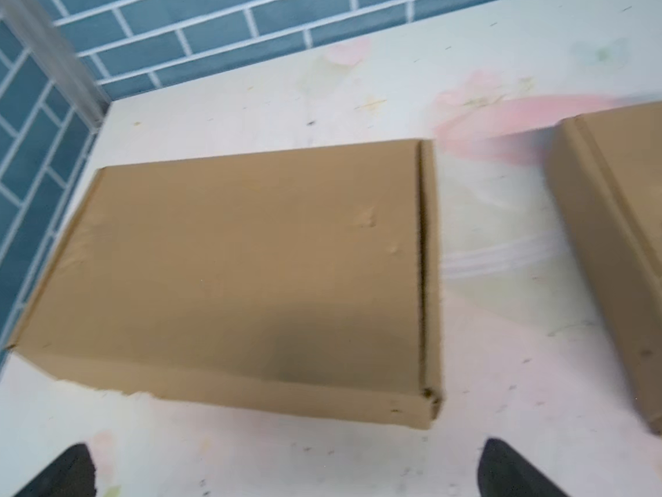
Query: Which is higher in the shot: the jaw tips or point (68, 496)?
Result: In the shot, the jaw tips appear higher than point (68, 496).
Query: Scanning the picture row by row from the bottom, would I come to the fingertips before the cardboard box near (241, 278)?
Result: Yes.
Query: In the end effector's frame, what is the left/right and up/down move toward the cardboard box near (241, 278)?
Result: Move the gripper 2.3cm left and 4.9cm down.
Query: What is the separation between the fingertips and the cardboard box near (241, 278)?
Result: My estimate: 15.9cm.
